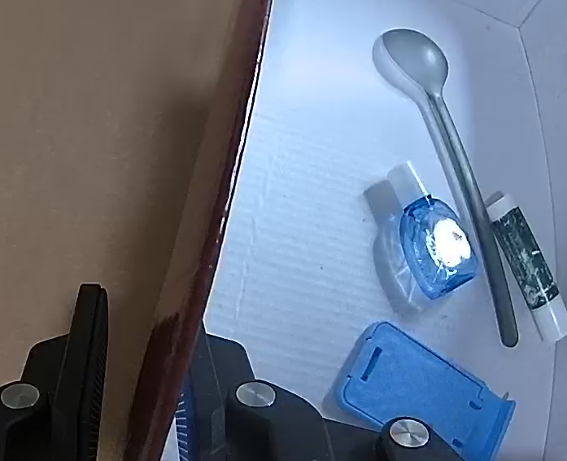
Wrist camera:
Answer this for the image: the blue stand seen at (424, 395) closer to the camera than the grey spoon seen at (440, 134)? -> yes
Find the depth of the white box seen at (318, 151). -> 206 millimeters
If I'm looking through this camera, how far away is point (139, 334)? -> 161 millimeters
Tell me the depth offset from point (375, 345) to point (420, 89). -> 55 millimeters
Next: point (200, 37) or point (211, 441), which is closer to the camera? -> point (211, 441)
Is point (238, 230) nearer than 120 millimeters to the camera or not? -> no
Quick one: depth of point (441, 167)? -> 224 millimeters
